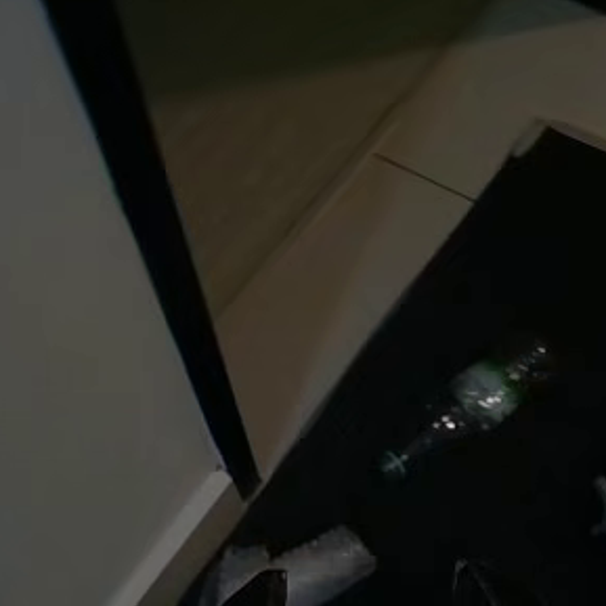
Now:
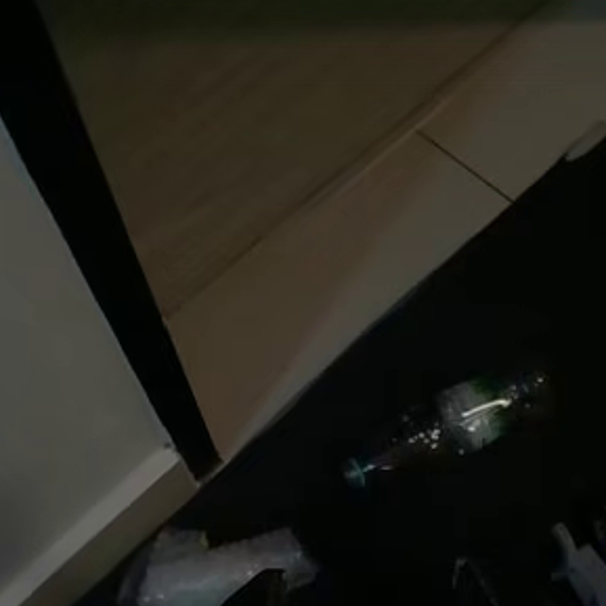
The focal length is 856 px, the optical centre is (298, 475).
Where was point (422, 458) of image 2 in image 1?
[449, 440]
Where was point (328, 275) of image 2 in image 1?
[321, 295]
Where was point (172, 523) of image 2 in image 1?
[231, 543]
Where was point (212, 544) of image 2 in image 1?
[274, 553]
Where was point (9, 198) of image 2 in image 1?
[106, 226]
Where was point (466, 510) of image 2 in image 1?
[500, 481]
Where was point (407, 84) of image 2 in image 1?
[355, 115]
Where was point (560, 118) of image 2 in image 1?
[500, 122]
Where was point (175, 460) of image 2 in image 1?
[227, 481]
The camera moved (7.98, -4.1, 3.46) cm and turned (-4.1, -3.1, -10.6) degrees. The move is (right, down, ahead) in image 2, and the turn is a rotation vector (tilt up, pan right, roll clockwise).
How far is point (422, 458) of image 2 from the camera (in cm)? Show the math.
Same point in image 1: (449, 440)
Lens distortion: small
Corrected for the turn = (449, 440) rotated by (4.1, 3.1, 10.6) degrees = (507, 411)
Parallax in x = 507 − 422 = 85 px
Pixels from centre = 507 − 298 = 209 px
Depth = (focal length × move right − pixels from centre × move ahead) ÷ parallax = (856 × 7.98 − 209 × 3.46) ÷ 85 = (6830.88 − 723.14) ÷ 85 = 6107.74 ÷ 85 = 71.9 cm
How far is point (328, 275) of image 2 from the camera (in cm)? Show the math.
Same point in image 1: (321, 295)
Lens distortion: small
Corrected for the turn = (321, 295) rotated by (4.1, 3.1, 10.6) degrees = (407, 241)
Parallax in x = 407 − 328 = 79 px
Pixels from centre = 407 − 298 = 109 px
Depth = (focal length × move right − pixels from centre × move ahead) ÷ parallax = (856 × 7.98 − 109 × 3.46) ÷ 79 = (6830.88 − 377.14) ÷ 79 = 6453.74 ÷ 79 = 81.7 cm
